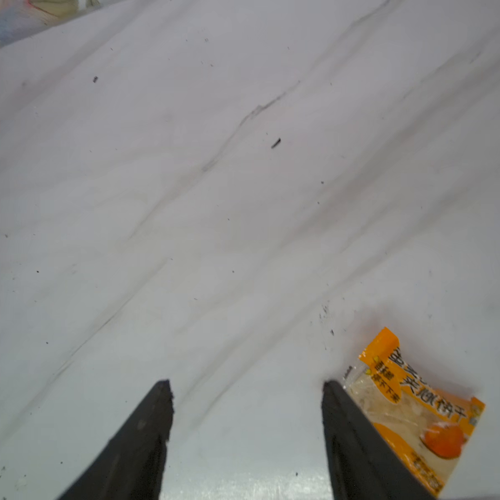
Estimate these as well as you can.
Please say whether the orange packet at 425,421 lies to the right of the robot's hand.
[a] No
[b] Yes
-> [b]
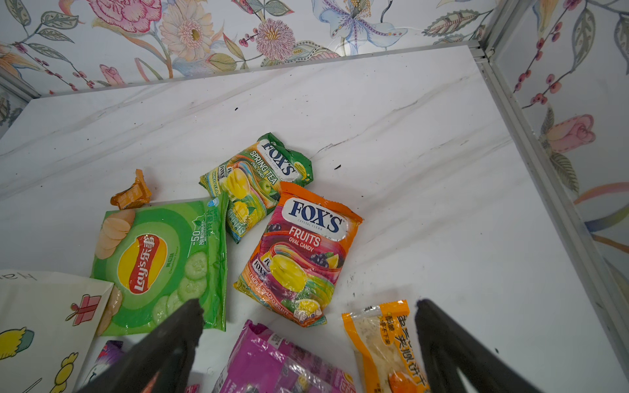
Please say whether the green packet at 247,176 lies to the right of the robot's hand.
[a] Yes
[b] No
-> [b]
